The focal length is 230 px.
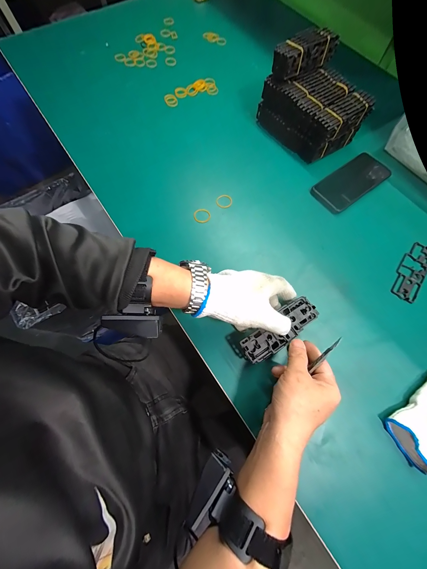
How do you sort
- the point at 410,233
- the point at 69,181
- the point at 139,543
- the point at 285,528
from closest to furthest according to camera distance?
the point at 285,528, the point at 139,543, the point at 410,233, the point at 69,181

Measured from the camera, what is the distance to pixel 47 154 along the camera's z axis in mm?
1182

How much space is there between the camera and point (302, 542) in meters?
0.88

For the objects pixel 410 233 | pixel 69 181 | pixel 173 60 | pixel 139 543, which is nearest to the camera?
pixel 139 543

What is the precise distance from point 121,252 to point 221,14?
931 millimetres

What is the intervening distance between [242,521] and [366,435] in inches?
8.73

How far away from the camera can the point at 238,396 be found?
0.34m

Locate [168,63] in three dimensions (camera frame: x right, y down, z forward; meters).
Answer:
(-0.121, -0.590, 0.608)

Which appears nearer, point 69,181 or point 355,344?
point 355,344

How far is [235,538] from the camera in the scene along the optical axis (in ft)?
0.69

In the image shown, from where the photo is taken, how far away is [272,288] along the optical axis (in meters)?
0.31

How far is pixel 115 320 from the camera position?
0.908 feet

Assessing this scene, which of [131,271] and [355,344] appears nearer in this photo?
[131,271]

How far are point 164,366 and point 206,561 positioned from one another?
293mm

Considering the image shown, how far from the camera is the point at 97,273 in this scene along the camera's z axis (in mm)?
244

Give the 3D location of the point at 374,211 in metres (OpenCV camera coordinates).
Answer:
(0.321, -0.146, 0.454)

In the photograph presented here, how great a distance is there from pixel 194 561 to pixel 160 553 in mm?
159

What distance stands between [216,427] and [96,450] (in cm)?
30.2

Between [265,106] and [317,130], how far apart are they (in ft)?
0.46

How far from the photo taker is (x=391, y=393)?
13.45 inches

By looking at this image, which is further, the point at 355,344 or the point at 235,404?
the point at 355,344

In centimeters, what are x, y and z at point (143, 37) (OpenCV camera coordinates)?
(-19.6, -68.9, 63.5)

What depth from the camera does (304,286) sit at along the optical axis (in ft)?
1.33
